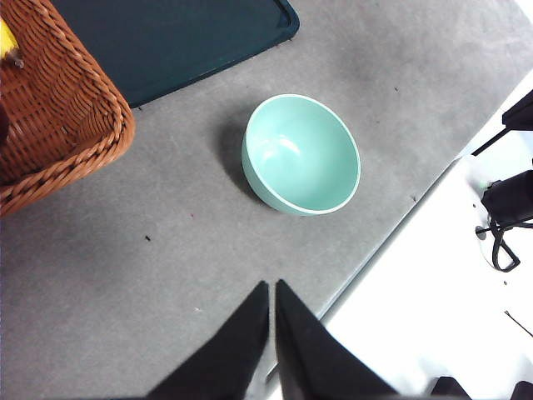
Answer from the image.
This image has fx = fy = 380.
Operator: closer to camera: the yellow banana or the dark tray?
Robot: yellow banana
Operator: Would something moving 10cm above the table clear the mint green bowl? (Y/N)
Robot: Y
